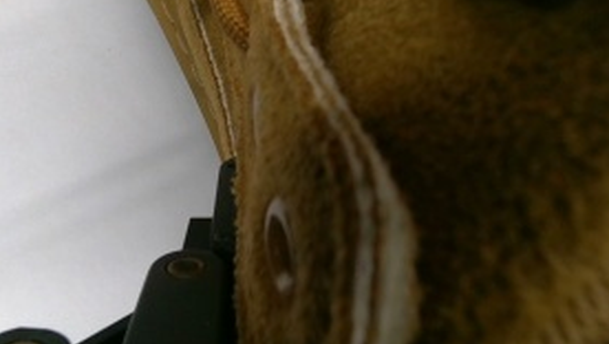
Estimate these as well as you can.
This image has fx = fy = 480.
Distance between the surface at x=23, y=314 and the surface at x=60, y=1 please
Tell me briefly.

Somewhere around 4.7 inches.

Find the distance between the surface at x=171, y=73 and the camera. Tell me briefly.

Roughly 6.7 inches from the viewpoint.

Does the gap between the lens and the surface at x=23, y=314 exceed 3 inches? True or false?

true

